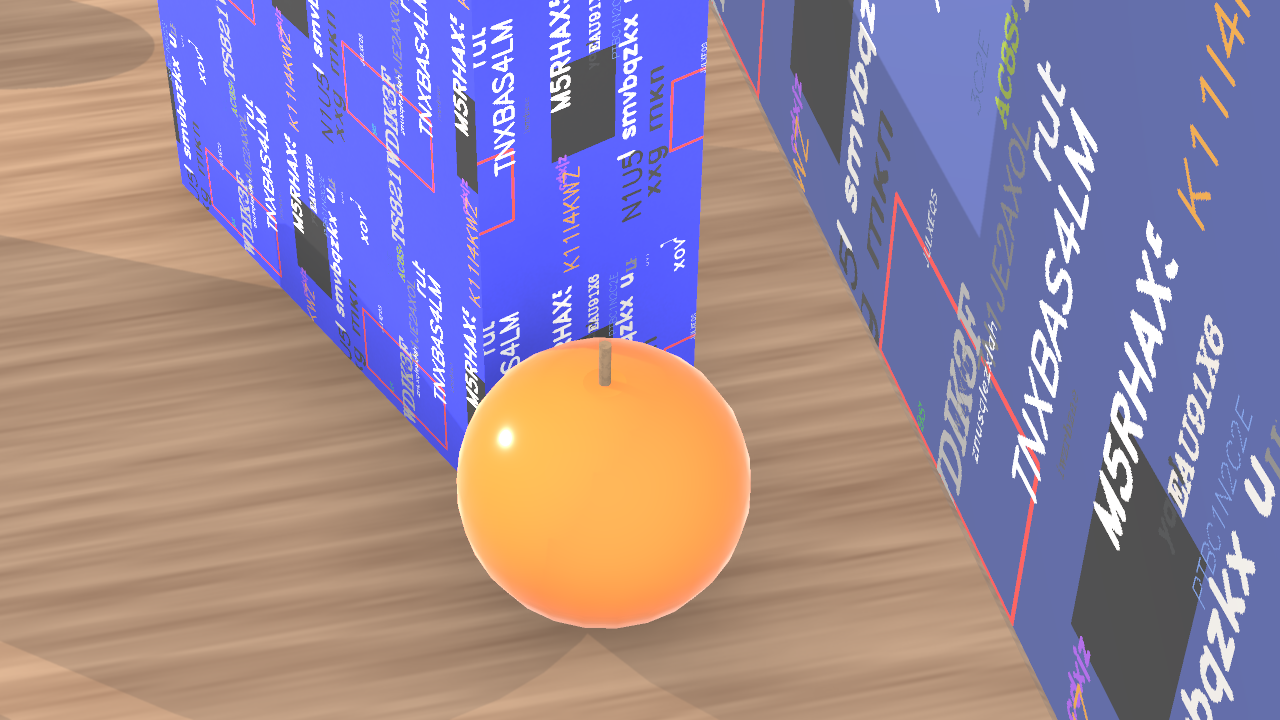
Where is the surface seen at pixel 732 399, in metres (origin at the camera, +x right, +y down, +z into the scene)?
(0.022, 0.009, 0.584)

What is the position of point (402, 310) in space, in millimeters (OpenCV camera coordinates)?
(-52, -11, 553)

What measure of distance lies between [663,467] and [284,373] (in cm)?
12.9

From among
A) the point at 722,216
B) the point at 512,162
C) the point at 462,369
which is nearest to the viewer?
the point at 512,162

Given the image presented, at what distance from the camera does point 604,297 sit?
21.25 inches

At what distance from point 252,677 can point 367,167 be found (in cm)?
11.1

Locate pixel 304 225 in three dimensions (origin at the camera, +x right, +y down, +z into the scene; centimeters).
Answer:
(-7.8, -3.1, 58.1)

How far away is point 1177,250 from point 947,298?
161mm

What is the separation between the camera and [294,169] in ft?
1.879

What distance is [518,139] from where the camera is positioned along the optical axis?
0.495m

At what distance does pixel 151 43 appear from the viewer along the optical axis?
0.687 metres

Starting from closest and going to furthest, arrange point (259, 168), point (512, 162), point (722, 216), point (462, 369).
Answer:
point (512, 162)
point (462, 369)
point (259, 168)
point (722, 216)

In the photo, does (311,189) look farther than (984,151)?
No

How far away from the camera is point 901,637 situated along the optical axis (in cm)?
53.0

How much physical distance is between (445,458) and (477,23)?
0.423ft

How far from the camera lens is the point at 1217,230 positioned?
51.8 centimetres

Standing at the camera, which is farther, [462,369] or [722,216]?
[722,216]

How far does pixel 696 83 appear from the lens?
0.519 m

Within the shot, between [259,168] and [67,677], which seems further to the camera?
[259,168]

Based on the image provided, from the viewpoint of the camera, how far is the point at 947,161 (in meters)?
0.680

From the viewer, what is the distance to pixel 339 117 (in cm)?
53.9

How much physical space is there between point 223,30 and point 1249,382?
0.243m

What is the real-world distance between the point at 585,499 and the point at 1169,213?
0.480ft
